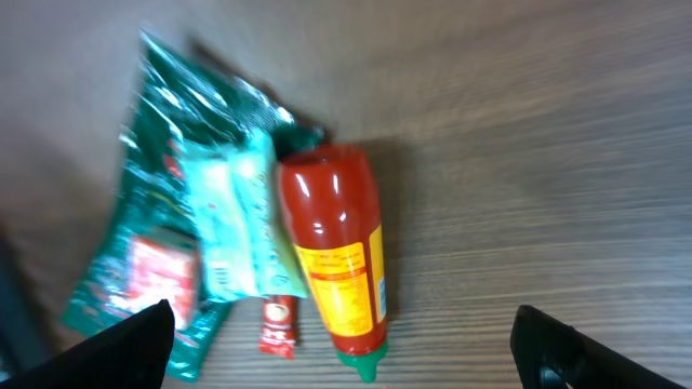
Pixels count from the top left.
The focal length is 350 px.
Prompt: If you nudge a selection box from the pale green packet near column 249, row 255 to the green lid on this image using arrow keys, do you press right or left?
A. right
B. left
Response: A. right

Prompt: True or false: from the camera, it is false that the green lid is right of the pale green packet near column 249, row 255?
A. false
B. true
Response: A. false

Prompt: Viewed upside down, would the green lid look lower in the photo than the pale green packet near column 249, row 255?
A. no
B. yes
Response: A. no

